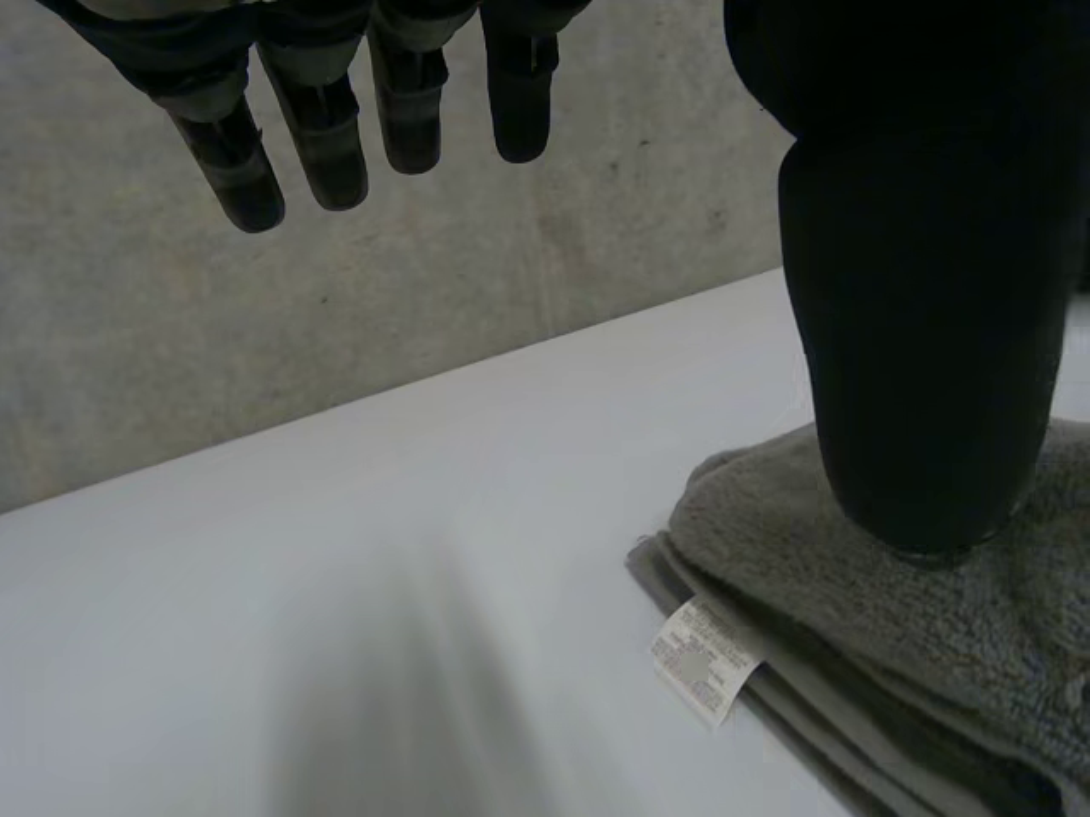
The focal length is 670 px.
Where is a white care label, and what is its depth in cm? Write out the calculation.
Location: (702, 654)
Endpoints: (668, 620), (739, 691)
Size in the image = √((739 − 668)² + (691 − 620)²) = 100 px
Actual size ≈ 4.1 cm
Distance = focal length × actual size ÷ size in the image = 670 × 4.1 ÷ 100 = 27.5 cm
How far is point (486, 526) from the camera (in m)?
0.390
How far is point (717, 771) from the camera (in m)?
0.221
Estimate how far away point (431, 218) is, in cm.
61.9
